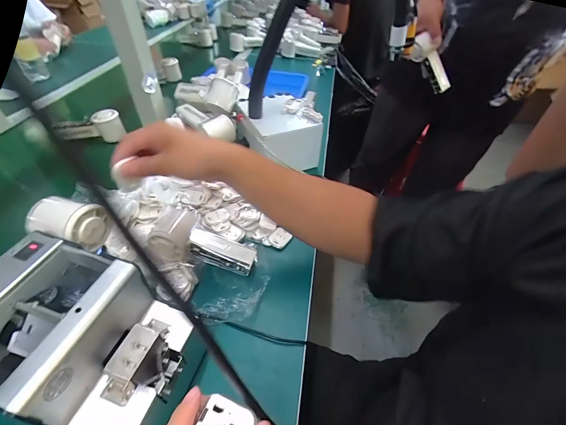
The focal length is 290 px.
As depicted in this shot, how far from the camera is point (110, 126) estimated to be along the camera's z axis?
0.647 metres

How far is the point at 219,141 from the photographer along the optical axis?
1.120 feet

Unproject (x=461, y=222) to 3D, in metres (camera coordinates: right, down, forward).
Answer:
(0.161, 0.009, 0.259)

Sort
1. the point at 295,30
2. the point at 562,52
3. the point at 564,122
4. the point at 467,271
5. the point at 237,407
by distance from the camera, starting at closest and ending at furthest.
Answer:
the point at 237,407 < the point at 467,271 < the point at 562,52 < the point at 564,122 < the point at 295,30

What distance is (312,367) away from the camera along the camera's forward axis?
1.374 feet

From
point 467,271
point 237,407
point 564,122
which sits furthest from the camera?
point 564,122

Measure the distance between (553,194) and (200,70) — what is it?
4.408 feet

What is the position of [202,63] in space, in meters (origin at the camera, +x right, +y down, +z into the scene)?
(-0.345, -0.640, 1.238)

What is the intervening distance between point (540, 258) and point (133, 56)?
0.615 m

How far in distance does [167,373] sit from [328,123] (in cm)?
84.4

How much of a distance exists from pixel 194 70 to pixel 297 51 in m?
0.471

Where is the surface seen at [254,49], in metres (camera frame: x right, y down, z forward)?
(-0.114, -0.663, 1.176)

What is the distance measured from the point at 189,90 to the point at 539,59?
77.7 cm

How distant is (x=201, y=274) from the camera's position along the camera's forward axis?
425 mm

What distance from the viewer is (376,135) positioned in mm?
999

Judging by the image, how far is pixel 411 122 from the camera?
0.931 metres

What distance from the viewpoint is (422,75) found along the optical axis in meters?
0.749

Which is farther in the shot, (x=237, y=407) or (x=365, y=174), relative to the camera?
(x=365, y=174)

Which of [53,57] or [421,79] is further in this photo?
[53,57]

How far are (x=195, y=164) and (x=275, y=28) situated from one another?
0.278m

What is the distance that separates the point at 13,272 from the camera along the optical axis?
10.20 inches

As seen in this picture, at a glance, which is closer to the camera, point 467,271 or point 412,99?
point 467,271

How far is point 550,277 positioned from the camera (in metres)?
0.189
